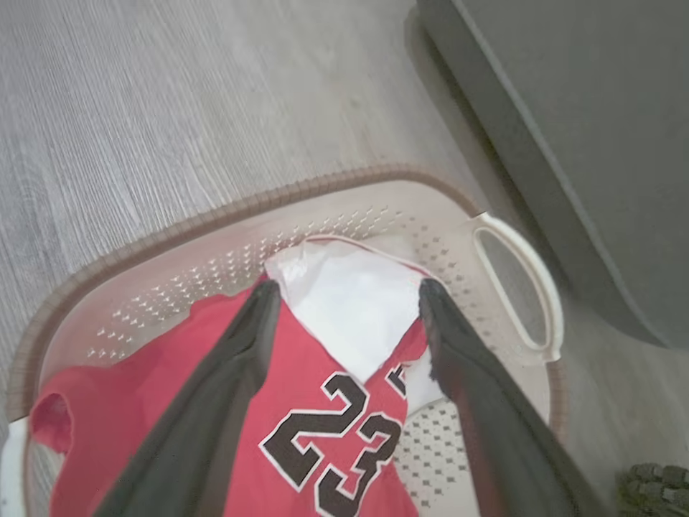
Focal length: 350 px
Give the depth of the red jersey at 305,359 relative to the camera.
1. 1075 mm
2. 519 mm
3. 251 mm
3. 251 mm
If I drew a straight line from point 143,135 to the red jersey at 305,359, how long would it be?
1. 278 mm
2. 532 mm
1. 278 mm
Compared with point 308,486, is point 607,383 closer to the camera?
1. No
2. Yes
1. No
Which lies at a shorter distance from the camera: point 114,159 or point 302,293?
1. point 114,159
2. point 302,293
2. point 302,293
Give the depth of point 143,135 relative to the camera.
1. 226 mm
2. 349 mm
2. 349 mm
hey which is further back, point 452,130 or point 629,146
1. point 629,146
2. point 452,130
2. point 452,130
How far is point 308,486 to point 452,130?
1. 1746 mm
2. 215 mm
3. 869 mm
4. 432 mm
4. 432 mm
